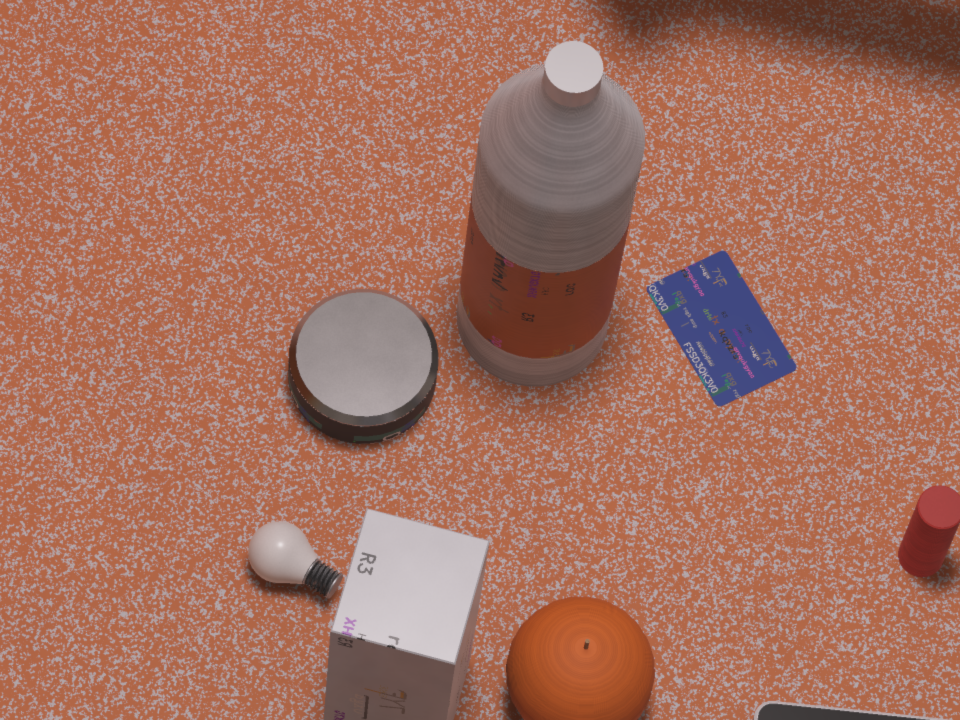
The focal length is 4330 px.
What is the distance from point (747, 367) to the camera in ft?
8.20

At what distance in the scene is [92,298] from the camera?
2.50m

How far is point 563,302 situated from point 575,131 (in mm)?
164

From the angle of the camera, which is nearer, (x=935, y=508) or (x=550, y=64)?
(x=550, y=64)

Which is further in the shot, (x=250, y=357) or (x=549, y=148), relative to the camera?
(x=250, y=357)

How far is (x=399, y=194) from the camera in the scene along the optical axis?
99.74 inches

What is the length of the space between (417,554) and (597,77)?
0.866 ft

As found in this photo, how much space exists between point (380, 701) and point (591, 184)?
297 mm

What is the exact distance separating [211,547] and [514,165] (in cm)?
31.6

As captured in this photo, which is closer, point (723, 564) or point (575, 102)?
point (575, 102)

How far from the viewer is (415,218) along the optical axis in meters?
2.53

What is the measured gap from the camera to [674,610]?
2438 millimetres

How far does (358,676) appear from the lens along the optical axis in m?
2.28

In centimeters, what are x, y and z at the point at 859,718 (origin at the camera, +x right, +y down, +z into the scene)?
(21.1, 20.0, 241.0)

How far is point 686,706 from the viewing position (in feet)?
7.92

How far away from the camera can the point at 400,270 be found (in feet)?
8.25

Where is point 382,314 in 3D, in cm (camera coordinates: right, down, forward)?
(-5.5, -2.6, 246.3)
